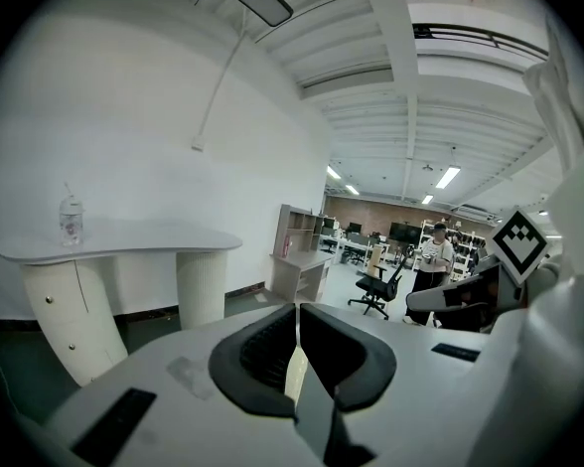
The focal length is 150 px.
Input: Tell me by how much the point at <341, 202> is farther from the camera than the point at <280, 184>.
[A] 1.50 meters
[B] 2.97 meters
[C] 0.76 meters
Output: [B] 2.97 meters
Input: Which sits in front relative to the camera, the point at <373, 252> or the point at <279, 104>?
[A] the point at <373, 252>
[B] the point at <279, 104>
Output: [B] the point at <279, 104>
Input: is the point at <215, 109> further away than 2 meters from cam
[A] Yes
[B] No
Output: [B] No
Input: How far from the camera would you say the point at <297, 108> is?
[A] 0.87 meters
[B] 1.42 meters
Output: [B] 1.42 meters
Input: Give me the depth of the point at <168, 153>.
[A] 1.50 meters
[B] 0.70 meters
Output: [B] 0.70 meters
